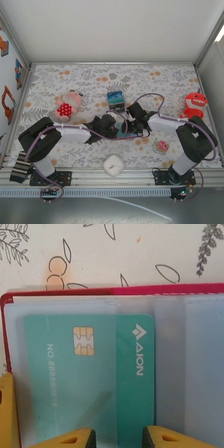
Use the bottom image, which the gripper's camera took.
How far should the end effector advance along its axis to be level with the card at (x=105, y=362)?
Roughly 1.2 centimetres.

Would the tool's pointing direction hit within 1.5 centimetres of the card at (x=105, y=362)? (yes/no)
No.

